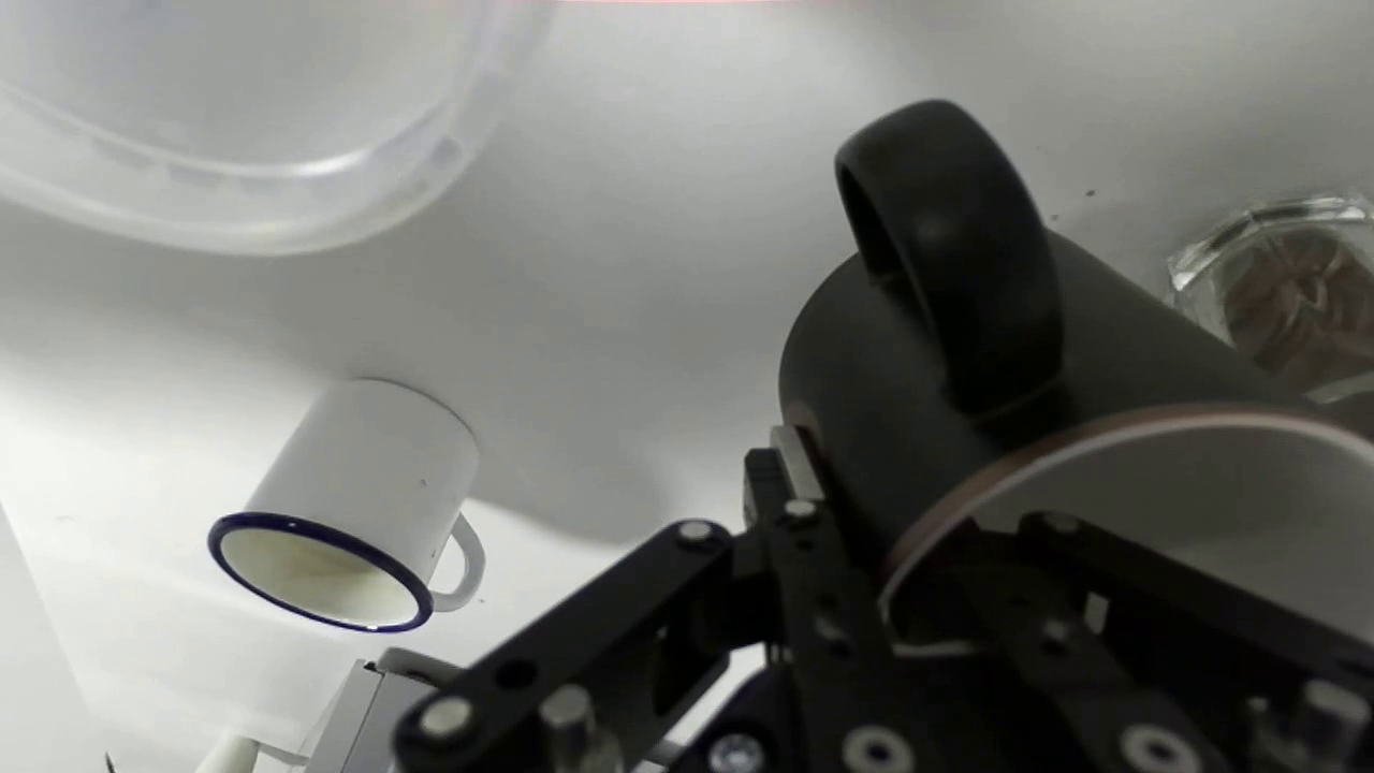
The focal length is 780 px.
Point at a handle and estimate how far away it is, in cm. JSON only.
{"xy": [947, 229], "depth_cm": 10.9}
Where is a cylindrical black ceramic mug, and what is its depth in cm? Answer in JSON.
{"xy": [1004, 390], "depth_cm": 11.6}
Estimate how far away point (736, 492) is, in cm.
34.4
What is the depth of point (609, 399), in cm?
31.8
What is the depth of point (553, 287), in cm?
27.9
